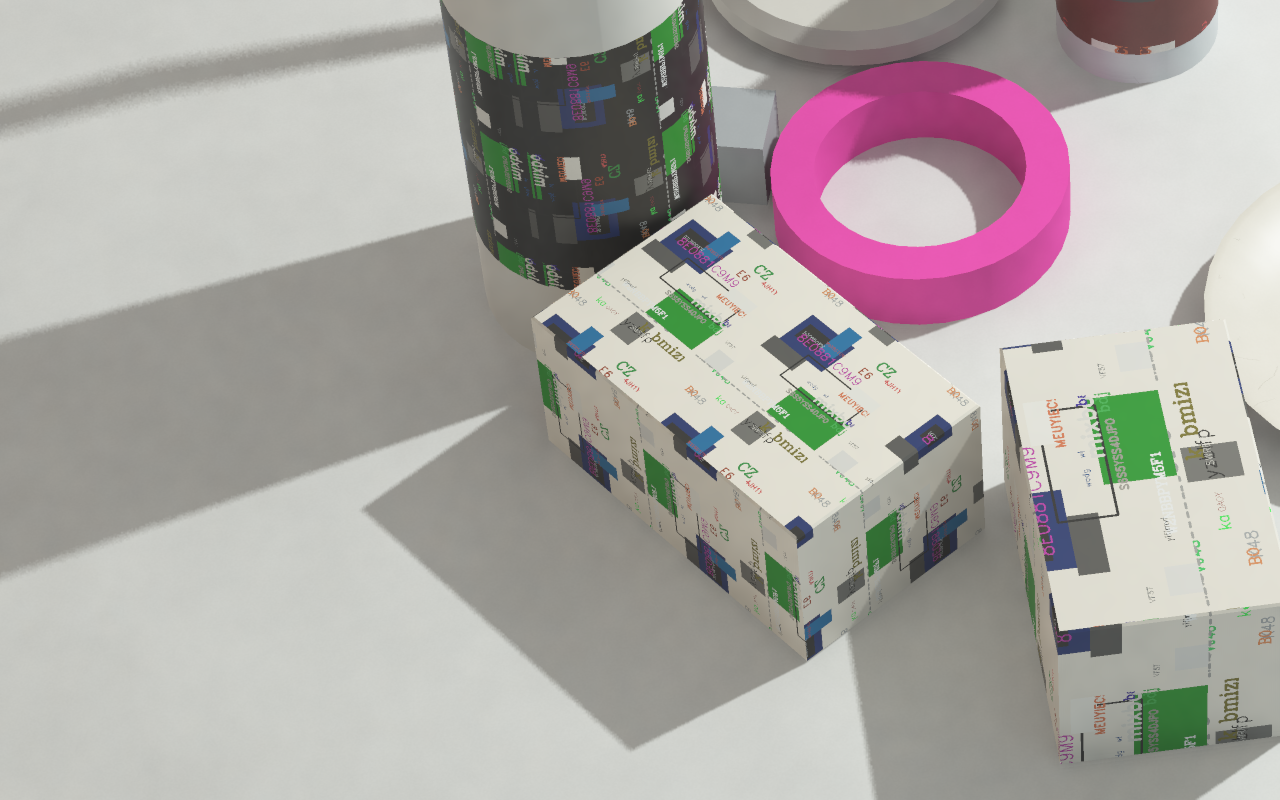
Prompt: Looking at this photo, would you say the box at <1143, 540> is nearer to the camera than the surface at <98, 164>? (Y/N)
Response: Y

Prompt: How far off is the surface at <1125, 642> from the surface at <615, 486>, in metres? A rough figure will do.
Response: 0.2

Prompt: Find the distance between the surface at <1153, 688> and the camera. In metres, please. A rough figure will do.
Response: 1.5

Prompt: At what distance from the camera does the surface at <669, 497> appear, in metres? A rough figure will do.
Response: 1.6

